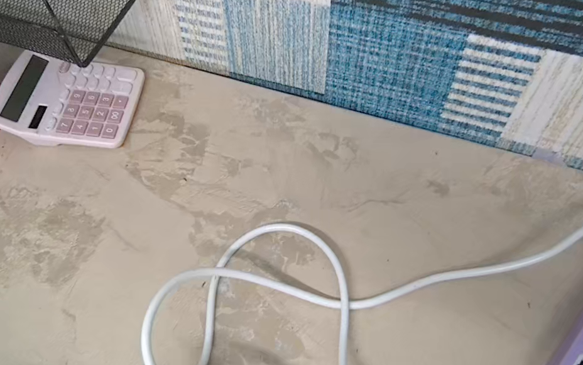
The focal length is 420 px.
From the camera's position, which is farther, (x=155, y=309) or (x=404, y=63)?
(x=404, y=63)

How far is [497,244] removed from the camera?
16.28 inches

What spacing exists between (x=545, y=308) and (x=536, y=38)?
0.229m

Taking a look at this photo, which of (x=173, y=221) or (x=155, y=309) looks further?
(x=173, y=221)

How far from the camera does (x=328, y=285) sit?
395mm

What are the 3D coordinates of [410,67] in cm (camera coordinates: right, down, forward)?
(13.0, -11.7, 47.4)

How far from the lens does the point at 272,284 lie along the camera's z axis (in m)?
0.390

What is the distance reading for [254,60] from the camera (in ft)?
1.796

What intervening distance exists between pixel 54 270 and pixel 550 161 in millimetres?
541

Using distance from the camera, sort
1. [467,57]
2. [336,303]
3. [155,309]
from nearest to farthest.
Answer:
[155,309] → [336,303] → [467,57]

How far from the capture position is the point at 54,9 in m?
0.556

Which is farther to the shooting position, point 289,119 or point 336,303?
point 289,119

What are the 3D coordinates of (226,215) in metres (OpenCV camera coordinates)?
(-0.068, 0.033, 0.439)

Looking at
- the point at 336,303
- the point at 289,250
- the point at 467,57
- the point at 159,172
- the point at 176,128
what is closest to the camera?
the point at 336,303

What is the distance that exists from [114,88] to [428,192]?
387mm

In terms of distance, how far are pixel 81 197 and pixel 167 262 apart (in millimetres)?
129

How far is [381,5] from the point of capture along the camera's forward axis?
43.6 cm

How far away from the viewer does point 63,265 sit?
41.2 cm

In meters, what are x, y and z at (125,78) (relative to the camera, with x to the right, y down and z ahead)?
(-0.209, -0.121, 0.535)

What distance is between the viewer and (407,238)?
1.376 ft

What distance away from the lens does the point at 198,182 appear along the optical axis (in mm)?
463

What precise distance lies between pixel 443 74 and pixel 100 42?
14.80 inches

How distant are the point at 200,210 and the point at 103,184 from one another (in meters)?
0.116
